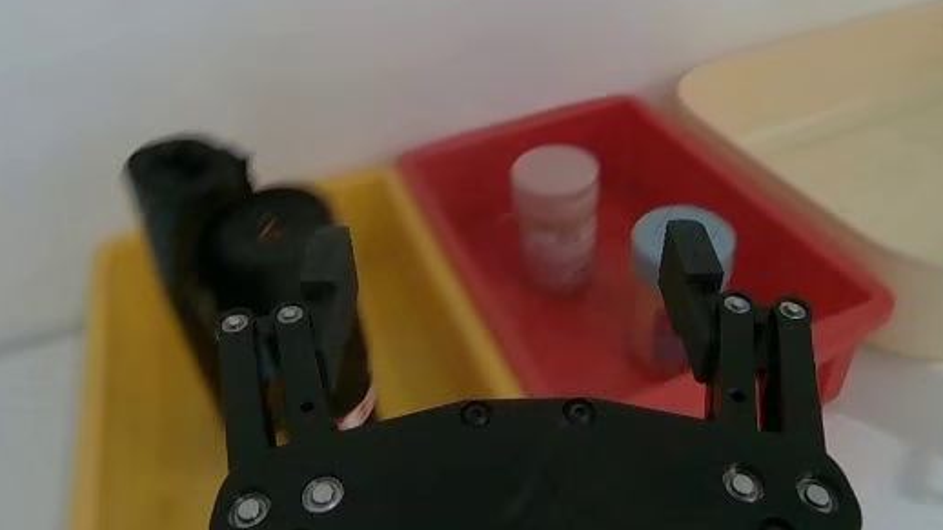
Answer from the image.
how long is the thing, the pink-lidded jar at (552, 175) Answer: approximately 9.2 centimetres
